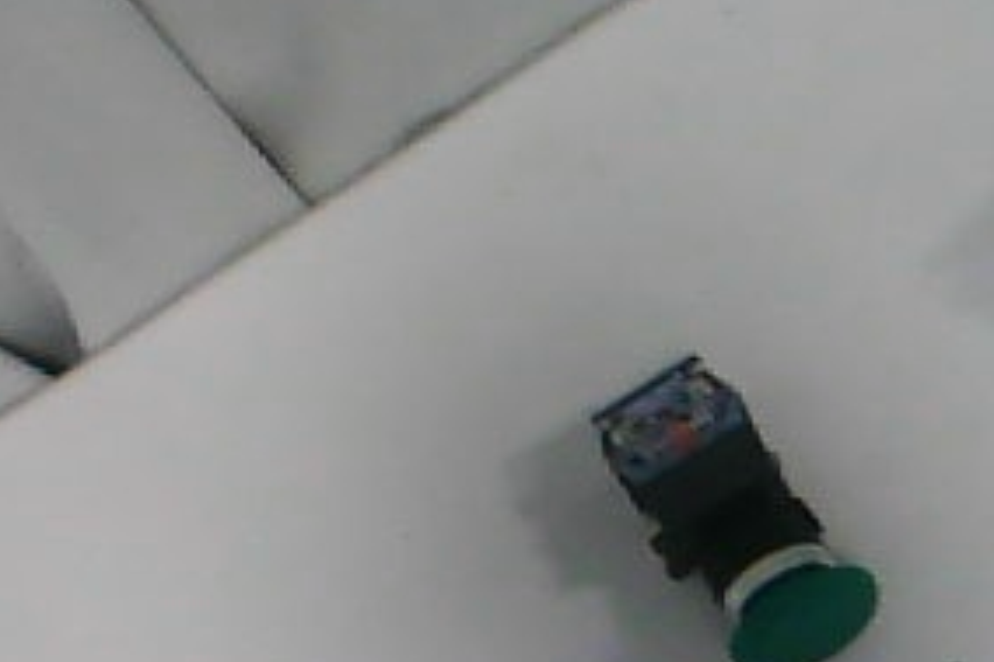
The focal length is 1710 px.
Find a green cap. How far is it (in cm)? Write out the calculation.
Position in the image: (803, 614)
Opposite edges: (730, 654), (874, 582)
Size in the image = sqrt((874 - 730)^2 + (654 - 582)^2) = 161 px
Actual size: about 3.7 cm
Depth = focal length * actual size / size in the image = 1710 * 3.7 / 161 = 39.3 cm
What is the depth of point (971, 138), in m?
0.463
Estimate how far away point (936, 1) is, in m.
0.483
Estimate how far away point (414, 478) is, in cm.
49.3
